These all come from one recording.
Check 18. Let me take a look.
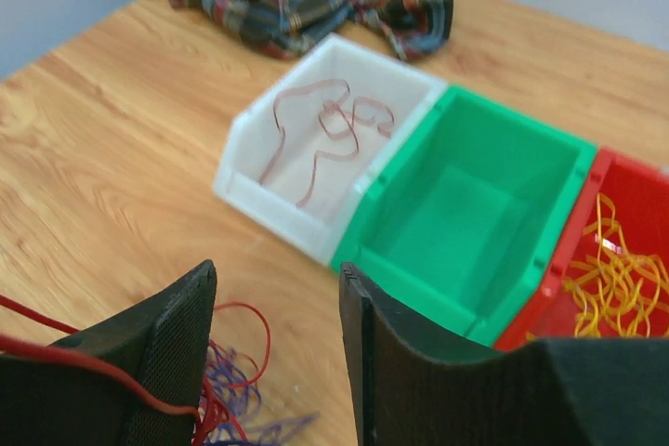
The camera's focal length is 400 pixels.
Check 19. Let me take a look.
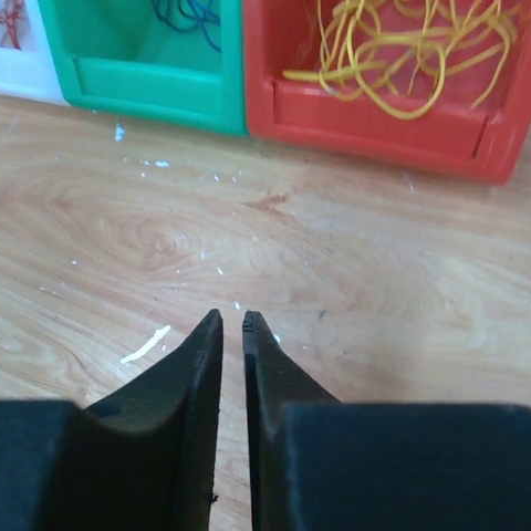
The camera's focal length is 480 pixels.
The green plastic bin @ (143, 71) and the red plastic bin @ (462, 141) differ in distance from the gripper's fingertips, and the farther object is the green plastic bin.
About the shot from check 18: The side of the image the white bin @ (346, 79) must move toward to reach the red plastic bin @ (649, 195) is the right.
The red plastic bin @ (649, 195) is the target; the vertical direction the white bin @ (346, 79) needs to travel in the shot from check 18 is down.
